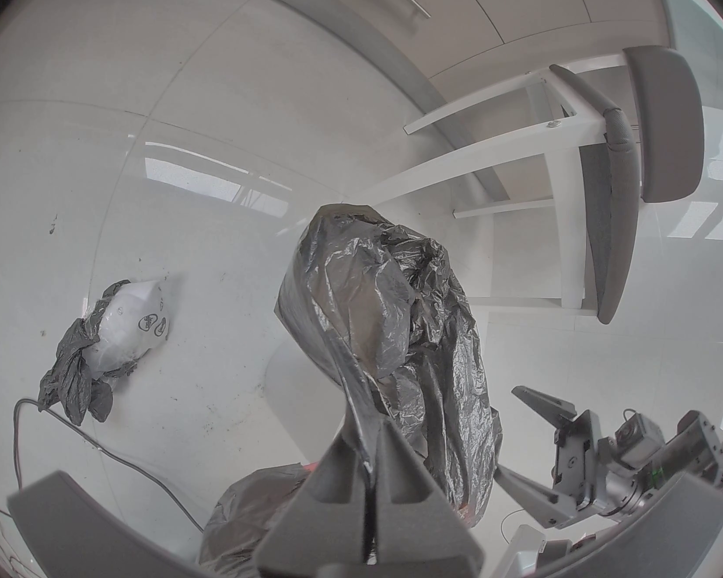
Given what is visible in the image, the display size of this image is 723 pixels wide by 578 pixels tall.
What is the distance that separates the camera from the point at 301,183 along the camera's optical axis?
1.227 ft

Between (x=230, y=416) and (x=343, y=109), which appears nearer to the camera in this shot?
(x=230, y=416)

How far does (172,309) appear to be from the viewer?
9.81 inches

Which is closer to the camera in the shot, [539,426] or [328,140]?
[328,140]

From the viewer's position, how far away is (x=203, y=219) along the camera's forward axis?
0.900 feet

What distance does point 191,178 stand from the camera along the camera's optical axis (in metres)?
0.26

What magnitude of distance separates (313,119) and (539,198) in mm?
642

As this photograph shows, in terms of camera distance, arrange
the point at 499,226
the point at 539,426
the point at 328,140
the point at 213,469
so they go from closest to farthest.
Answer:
1. the point at 213,469
2. the point at 328,140
3. the point at 539,426
4. the point at 499,226

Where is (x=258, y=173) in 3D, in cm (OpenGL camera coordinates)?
(-16.6, 18.7, -32.3)

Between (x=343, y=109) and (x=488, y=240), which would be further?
(x=488, y=240)

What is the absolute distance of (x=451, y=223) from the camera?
28.58 inches

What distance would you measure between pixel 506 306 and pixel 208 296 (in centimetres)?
54.7

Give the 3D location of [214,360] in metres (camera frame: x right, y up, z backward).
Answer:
(-0.214, -0.102, -0.285)

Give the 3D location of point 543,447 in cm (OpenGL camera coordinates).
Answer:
(77.4, -67.0, -65.6)

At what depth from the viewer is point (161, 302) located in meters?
0.20

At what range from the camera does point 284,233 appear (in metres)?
0.36

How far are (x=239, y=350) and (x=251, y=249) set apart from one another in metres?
0.15

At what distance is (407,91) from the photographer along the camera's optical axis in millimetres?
561

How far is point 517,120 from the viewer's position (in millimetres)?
493

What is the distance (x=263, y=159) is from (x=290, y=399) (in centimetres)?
41.1

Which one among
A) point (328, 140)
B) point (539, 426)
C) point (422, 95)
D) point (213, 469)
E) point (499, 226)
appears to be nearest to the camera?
point (213, 469)

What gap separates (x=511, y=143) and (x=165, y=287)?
44.9 cm

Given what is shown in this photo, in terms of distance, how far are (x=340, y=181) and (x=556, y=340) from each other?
100.4 cm
